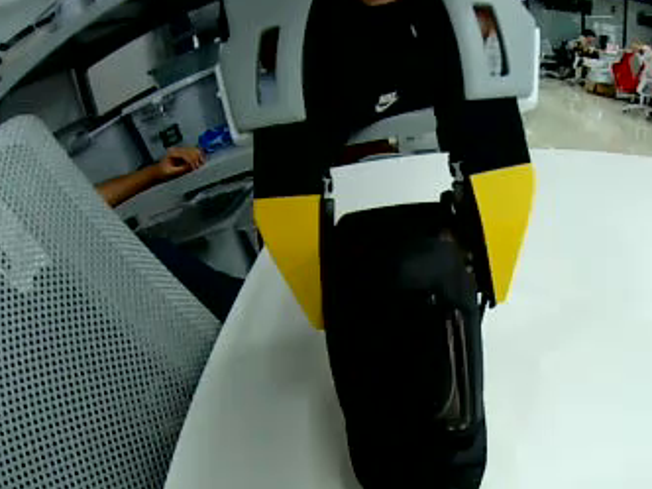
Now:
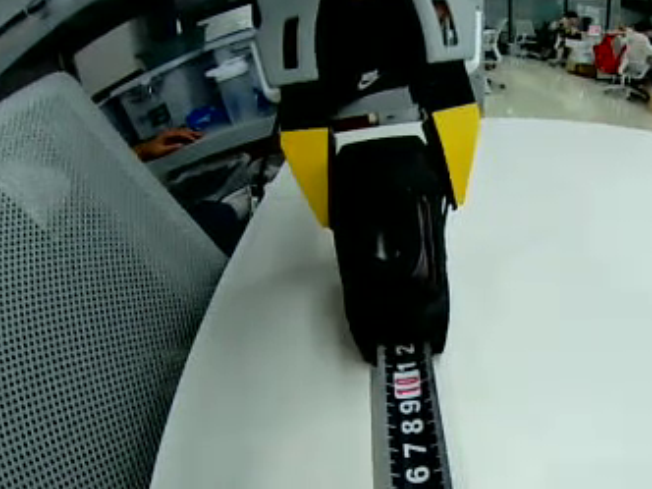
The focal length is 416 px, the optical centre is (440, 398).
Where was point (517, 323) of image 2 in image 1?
[567, 445]
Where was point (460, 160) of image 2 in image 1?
[505, 244]
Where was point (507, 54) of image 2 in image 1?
hidden
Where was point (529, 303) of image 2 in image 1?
[580, 414]
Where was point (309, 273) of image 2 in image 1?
[312, 360]
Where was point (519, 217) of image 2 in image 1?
[563, 284]
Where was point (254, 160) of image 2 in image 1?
hidden
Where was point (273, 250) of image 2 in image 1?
[272, 321]
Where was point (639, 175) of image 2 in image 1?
out of view
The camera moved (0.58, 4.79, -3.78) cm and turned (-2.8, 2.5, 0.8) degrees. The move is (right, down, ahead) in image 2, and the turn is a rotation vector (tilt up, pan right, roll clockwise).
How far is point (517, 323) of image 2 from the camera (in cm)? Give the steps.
In image 1: (567, 445)
Lens distortion: small
Without the rotation = (567, 445) rotated by (2.8, -2.5, -0.8) degrees = (547, 422)
Shift in y = 422 - 323 = 99 px
Pixels from centre = 422 - 398 = 24 px
Depth = (focal length * move down - pixels from centre * move ahead) / shift = (416 * 4.79 - 24 * (-3.78)) / 99 = (1992.64 - (-90.72)) / 99 = 2083.36 / 99 = 21.0 cm
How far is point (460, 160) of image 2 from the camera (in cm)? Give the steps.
In image 1: (505, 244)
Lens distortion: too large to triangulate
Depth ~ 15.9 cm
